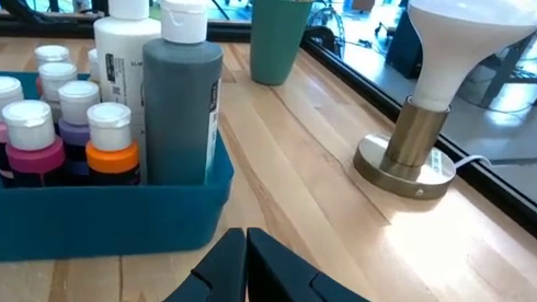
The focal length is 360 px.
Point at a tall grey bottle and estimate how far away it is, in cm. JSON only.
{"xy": [182, 58], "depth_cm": 20.4}
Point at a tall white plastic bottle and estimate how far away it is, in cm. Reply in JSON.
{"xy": [124, 30], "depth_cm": 23.3}
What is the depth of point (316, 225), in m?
0.305
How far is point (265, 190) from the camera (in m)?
0.336
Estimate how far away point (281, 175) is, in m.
0.358
